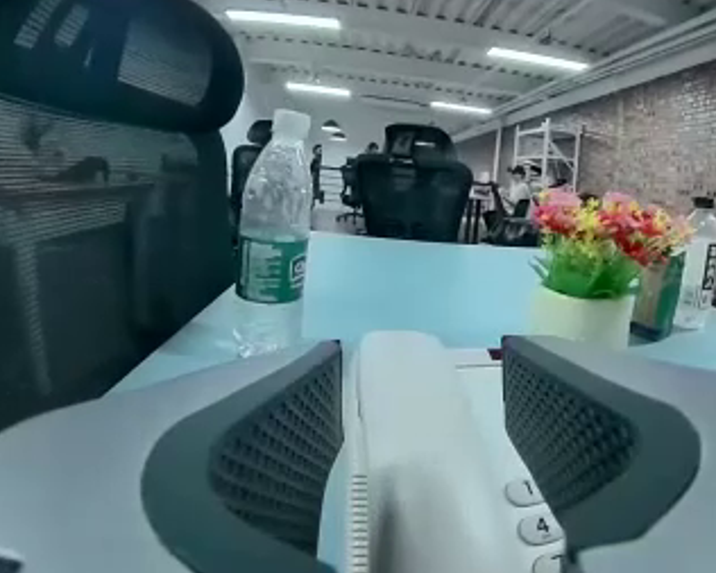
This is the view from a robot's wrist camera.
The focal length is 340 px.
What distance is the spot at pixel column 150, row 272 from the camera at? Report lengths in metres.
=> 0.324 metres.
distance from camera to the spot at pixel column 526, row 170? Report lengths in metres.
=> 3.765 metres.
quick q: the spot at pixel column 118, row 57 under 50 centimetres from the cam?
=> Yes.
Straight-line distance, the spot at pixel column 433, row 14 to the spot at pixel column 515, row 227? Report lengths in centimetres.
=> 275.8 centimetres.
